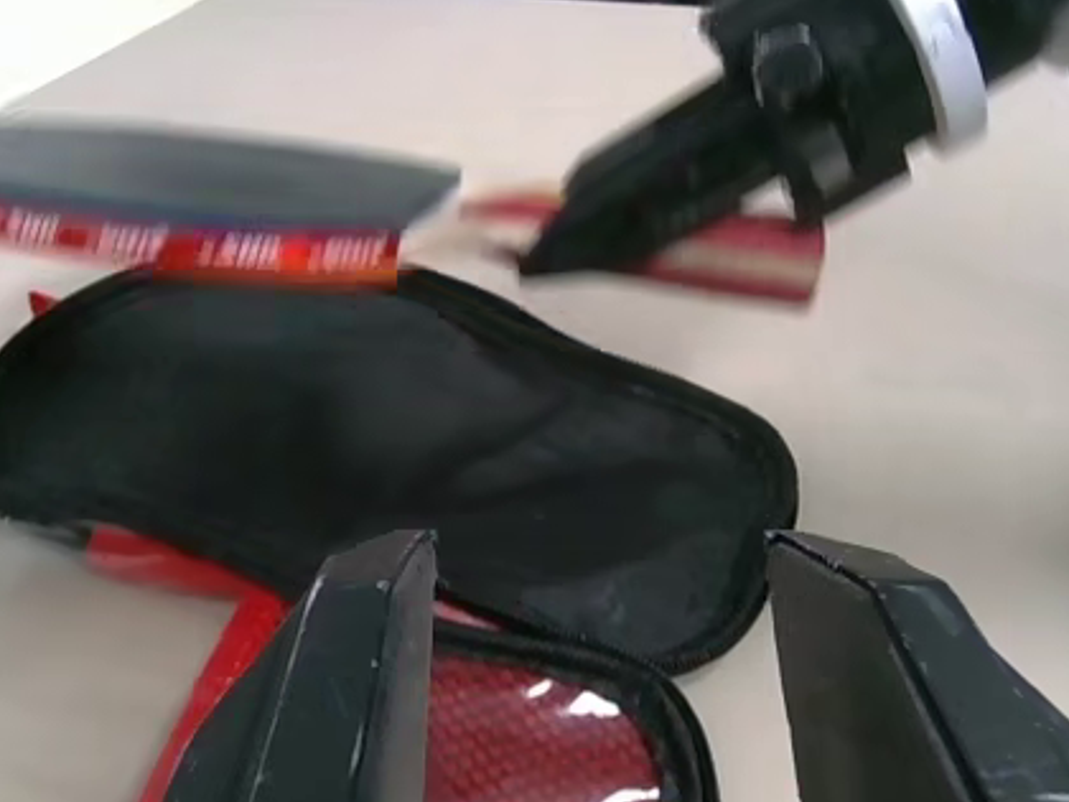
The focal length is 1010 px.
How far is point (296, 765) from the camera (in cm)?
6.3
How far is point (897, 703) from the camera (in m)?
0.07
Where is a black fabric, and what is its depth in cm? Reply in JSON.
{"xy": [601, 497], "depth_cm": 30.9}
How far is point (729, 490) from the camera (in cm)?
30.7
